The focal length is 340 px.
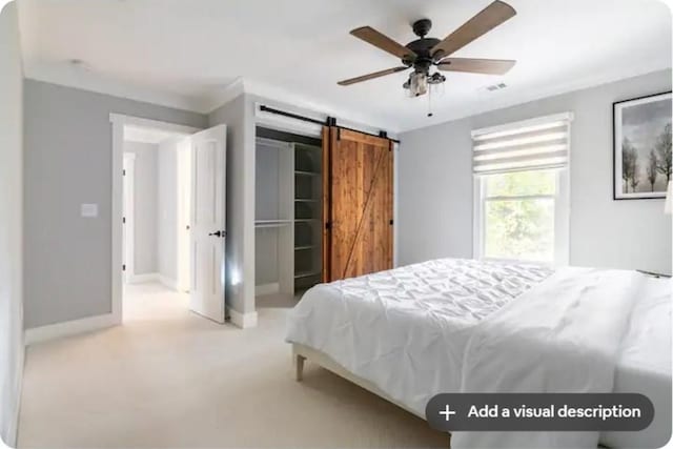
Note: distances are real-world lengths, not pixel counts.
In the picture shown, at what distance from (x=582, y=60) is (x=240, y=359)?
3825mm

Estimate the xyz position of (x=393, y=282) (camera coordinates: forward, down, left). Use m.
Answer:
(2.31, 0.40, -0.39)

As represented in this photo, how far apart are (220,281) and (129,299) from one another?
1840 mm

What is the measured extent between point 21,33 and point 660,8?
14.5 feet

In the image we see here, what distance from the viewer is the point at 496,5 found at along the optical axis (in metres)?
1.67

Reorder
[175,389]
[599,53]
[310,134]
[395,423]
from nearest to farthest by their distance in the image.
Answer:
[395,423] < [175,389] < [599,53] < [310,134]

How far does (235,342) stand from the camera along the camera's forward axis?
303cm

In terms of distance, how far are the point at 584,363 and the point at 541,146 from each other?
3.13 m

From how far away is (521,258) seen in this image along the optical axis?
12.7 feet

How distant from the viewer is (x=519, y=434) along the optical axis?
121cm

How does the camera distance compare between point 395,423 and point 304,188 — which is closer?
point 395,423

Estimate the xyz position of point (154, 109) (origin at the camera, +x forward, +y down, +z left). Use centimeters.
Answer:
(367, -124, 198)

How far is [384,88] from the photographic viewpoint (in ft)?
11.9

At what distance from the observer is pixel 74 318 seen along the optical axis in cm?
319

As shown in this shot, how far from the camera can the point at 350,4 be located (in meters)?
2.15

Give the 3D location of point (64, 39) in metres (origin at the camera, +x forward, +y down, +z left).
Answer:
(2.57, -1.41, 2.07)

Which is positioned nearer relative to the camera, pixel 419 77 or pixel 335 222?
pixel 419 77

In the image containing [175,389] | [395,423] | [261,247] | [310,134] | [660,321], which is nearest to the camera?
[660,321]

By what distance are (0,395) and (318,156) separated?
4582 millimetres

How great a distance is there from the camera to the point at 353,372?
5.96 ft

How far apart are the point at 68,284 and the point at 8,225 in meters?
2.06

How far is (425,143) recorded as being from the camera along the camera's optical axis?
4.77 meters

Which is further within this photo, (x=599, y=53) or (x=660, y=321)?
(x=599, y=53)
